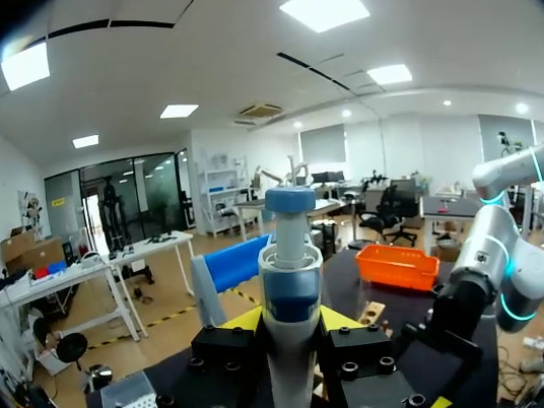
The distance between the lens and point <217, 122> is 4.64m.
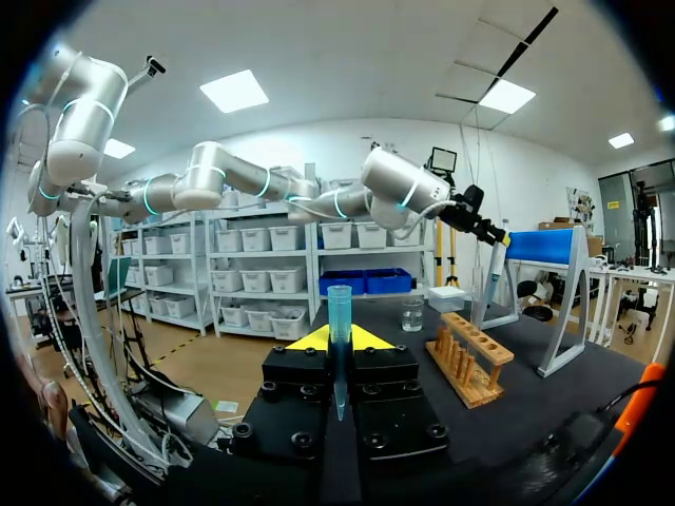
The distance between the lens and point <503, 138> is 2.48m.
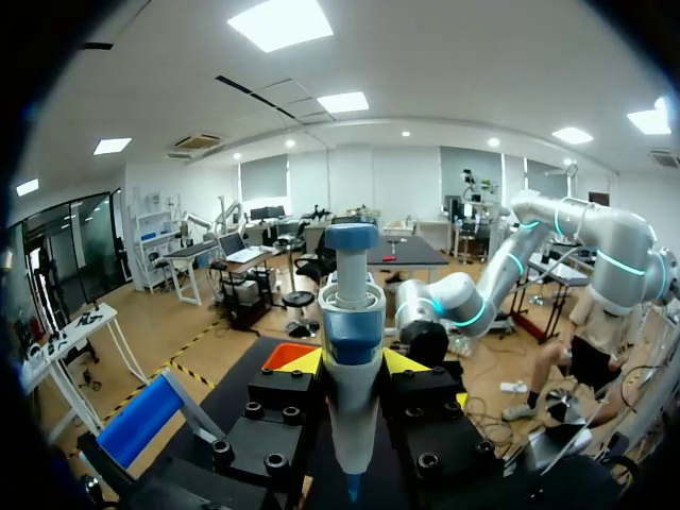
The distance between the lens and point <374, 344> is 0.08m.
